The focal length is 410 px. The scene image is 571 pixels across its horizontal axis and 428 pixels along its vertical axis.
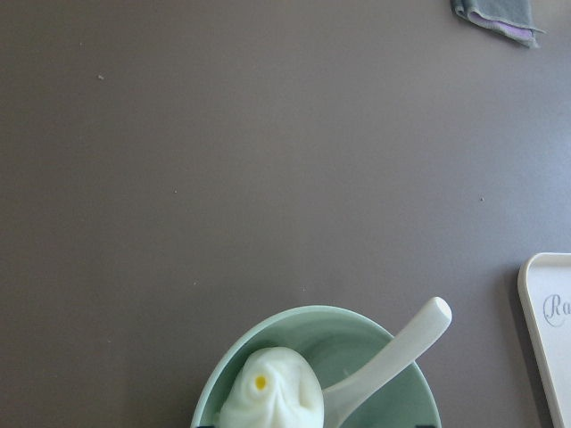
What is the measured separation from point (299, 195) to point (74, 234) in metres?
0.15

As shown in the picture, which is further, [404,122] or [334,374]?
[404,122]

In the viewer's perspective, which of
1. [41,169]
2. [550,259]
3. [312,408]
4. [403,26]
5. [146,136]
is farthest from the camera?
[403,26]

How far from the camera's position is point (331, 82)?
361 mm

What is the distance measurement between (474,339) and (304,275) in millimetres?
147

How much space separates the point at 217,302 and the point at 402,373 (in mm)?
117

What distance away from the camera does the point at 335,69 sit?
1.210ft

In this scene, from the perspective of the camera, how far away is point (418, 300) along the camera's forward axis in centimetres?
31.5

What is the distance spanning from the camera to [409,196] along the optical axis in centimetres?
34.9

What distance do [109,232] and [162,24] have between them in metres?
0.17

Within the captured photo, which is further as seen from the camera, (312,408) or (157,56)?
(157,56)

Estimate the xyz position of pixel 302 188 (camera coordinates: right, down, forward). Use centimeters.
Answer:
(1.2, -2.1, 31.2)

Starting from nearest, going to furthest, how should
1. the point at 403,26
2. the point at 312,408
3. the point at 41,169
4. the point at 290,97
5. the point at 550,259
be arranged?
the point at 312,408 < the point at 41,169 < the point at 290,97 < the point at 550,259 < the point at 403,26

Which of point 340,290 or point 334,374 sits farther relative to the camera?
point 340,290

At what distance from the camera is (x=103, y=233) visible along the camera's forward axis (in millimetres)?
250

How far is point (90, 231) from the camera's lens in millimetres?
248

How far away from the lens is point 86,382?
0.22 metres

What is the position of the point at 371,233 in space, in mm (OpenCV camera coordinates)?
(66, 13, 321)

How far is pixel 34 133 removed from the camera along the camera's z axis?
0.837 ft

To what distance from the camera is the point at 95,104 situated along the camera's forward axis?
0.905 ft

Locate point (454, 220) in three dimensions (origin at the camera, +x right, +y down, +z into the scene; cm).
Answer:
(14.5, 0.4, 35.7)

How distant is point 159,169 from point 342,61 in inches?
7.86

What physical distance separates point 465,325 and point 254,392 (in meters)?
0.20
